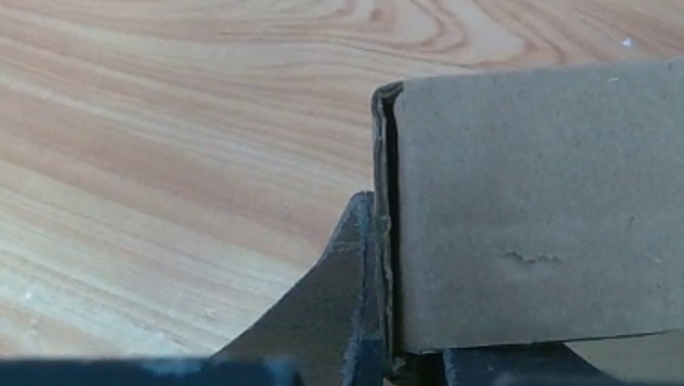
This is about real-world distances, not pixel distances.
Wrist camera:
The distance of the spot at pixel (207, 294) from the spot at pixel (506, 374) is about 15.5 centimeters.
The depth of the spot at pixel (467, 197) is 8.2 centimeters.
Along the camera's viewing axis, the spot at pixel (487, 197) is 8.2 centimeters out.
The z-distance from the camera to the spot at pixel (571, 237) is 8.0 centimeters.
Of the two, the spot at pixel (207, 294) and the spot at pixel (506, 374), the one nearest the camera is the spot at pixel (506, 374).
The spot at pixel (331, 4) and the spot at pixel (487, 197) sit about 16.3 centimeters from each other.
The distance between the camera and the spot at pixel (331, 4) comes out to 23.3 centimeters.
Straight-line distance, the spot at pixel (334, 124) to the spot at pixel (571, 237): 15.0 centimeters.
